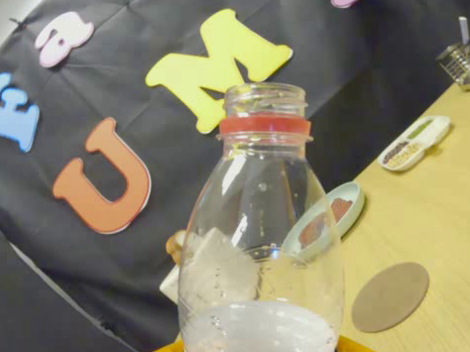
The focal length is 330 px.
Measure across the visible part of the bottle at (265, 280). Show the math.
True size ≈ 5.6 cm
Opposite edges: (178, 280), (343, 280)
Size in pixels = 343 - 178 = 165 px
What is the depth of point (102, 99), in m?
0.85
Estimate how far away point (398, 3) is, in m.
0.70
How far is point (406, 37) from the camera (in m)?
0.72
